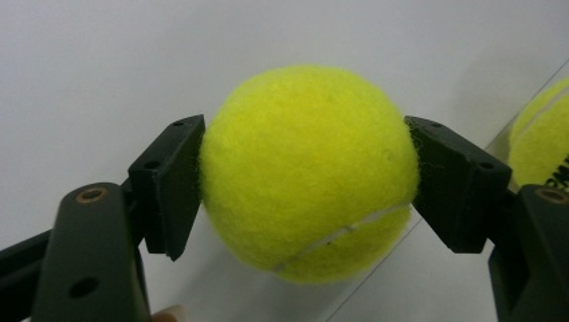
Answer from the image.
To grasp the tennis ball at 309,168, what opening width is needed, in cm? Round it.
7 cm
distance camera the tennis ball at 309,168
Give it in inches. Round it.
3 in
